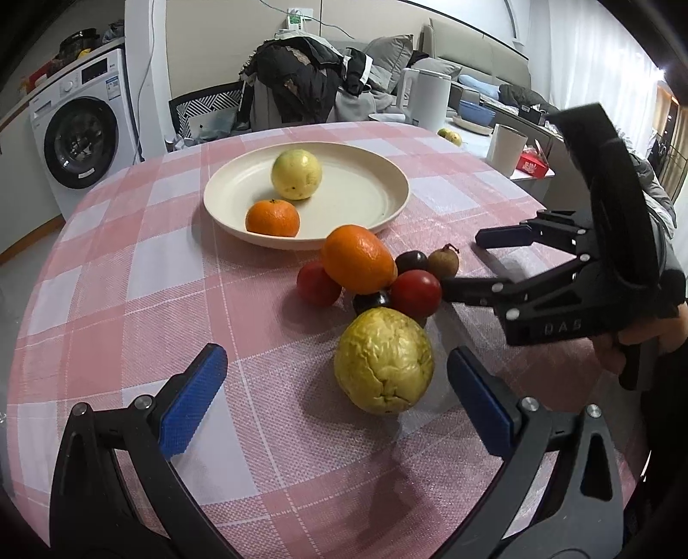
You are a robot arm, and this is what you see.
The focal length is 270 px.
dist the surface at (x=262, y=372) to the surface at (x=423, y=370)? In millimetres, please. Around 97 millimetres.
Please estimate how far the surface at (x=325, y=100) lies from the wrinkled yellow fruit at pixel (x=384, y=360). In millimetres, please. Around 1327 millimetres.
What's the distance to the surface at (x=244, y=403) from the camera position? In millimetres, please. Around 138 millimetres.
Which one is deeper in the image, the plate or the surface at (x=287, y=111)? The surface at (x=287, y=111).
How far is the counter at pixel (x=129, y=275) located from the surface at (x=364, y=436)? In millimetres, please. Around 247 millimetres.
